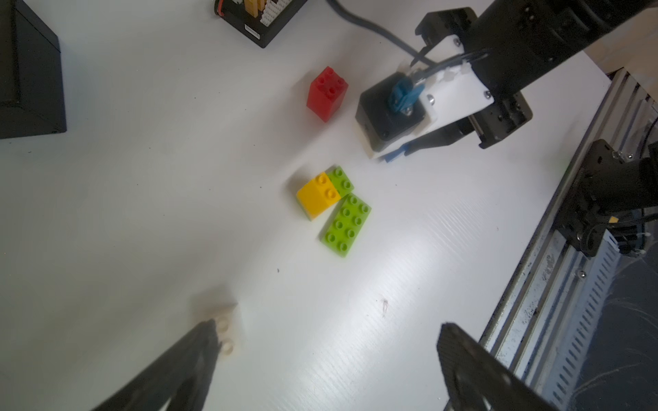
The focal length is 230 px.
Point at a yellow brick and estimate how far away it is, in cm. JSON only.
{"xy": [318, 196], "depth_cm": 23.1}
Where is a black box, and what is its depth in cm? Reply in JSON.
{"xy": [261, 33], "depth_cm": 27.0}
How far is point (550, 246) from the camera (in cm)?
32.4
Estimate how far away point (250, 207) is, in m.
0.243
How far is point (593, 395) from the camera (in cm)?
28.5
